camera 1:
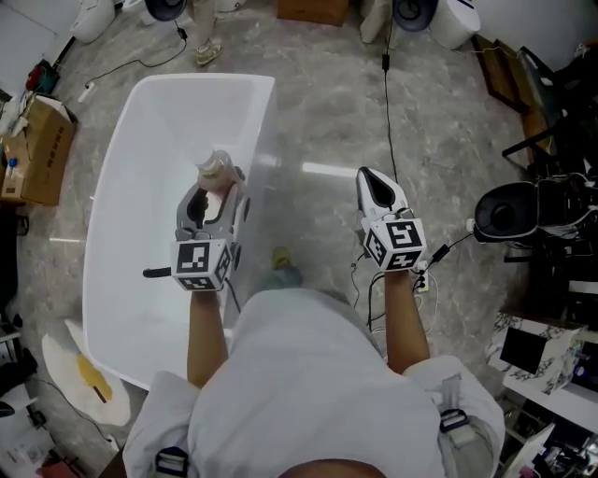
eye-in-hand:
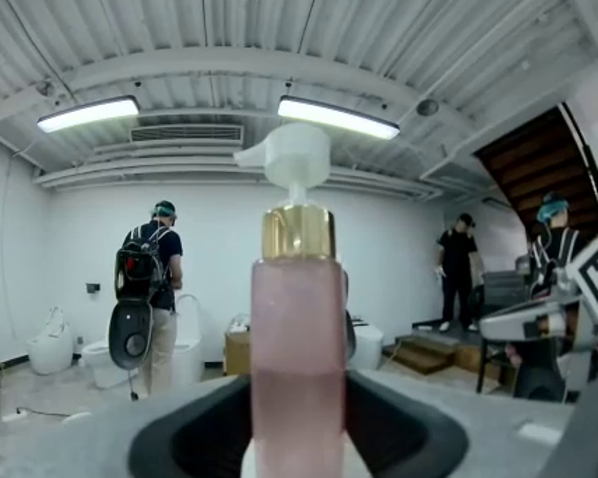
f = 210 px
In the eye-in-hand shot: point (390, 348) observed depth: 2.57 metres
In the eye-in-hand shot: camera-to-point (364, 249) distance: 2.99 metres
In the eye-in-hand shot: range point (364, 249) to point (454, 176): 1.78 metres
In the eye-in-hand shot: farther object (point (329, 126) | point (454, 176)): point (454, 176)
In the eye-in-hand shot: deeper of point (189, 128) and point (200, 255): point (200, 255)
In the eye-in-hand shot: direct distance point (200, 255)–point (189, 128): 1.43 metres
